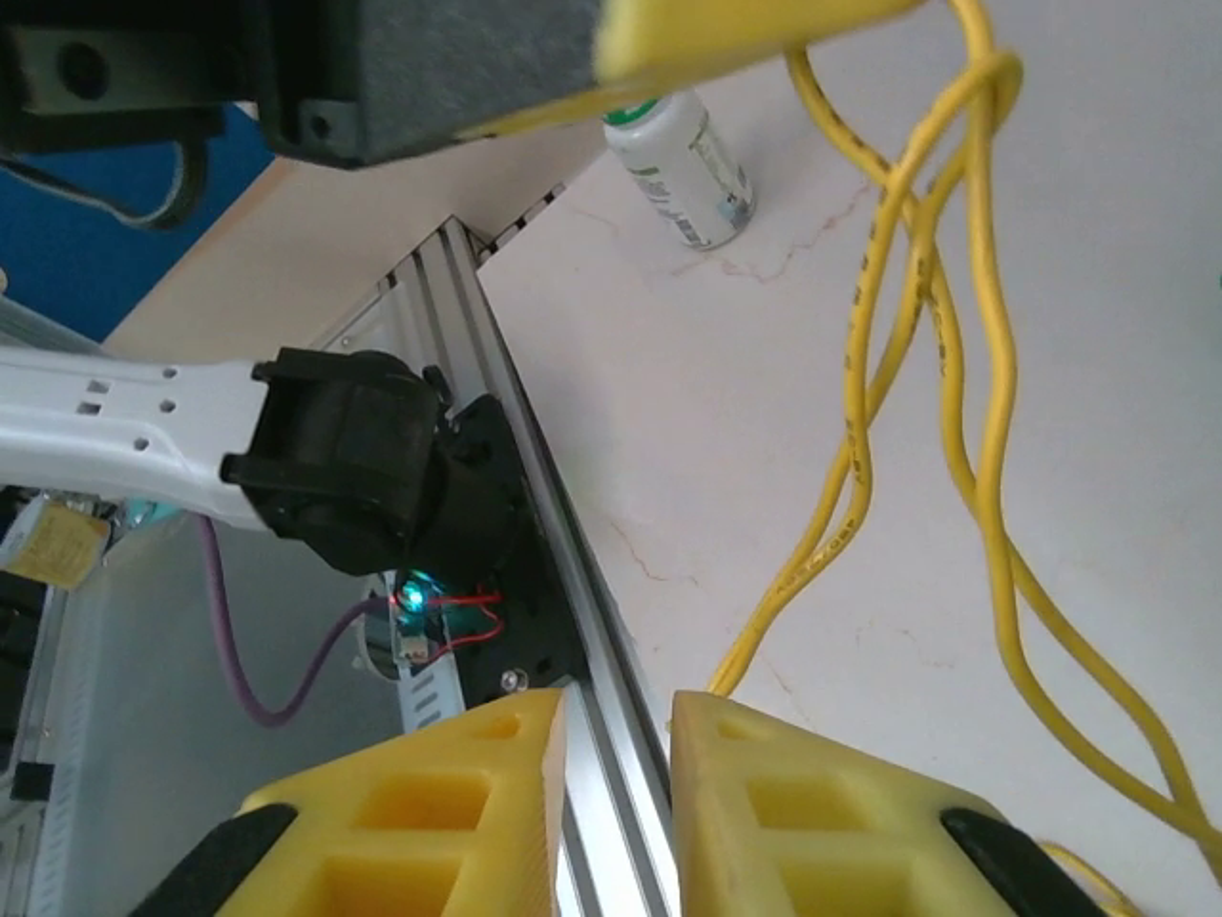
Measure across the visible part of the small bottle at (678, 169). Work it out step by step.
Actual size ≈ 4.6 cm
Endpoints: (643, 191), (722, 144)
Apparent size = √((722 − 643)² + (191 − 144)²) = 92 px
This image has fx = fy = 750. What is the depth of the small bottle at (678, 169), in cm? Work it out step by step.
Distance = focal length × actual size ÷ apparent size = 750 × 4.6 ÷ 92 = 37.5 cm
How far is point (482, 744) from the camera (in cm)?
7.5
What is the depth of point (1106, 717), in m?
0.233
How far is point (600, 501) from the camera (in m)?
0.393
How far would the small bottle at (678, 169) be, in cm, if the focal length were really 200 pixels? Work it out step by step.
Distance = focal length × actual size ÷ apparent size = 200 × 4.6 ÷ 92 = 10.0 cm
